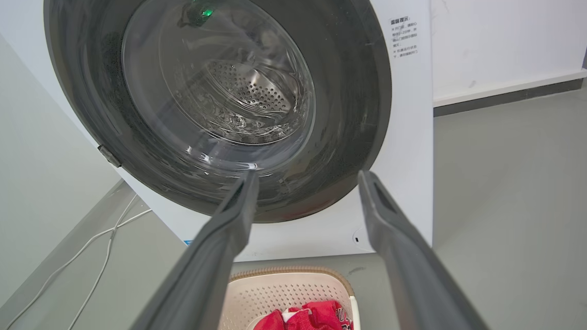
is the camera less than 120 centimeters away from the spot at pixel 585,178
yes
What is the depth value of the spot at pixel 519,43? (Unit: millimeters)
776 millimeters
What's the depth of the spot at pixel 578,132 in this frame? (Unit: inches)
26.7 inches
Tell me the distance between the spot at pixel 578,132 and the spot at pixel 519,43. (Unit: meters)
0.336 meters
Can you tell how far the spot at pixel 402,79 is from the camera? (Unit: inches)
13.1 inches
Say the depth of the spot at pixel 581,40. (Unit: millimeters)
729 millimeters
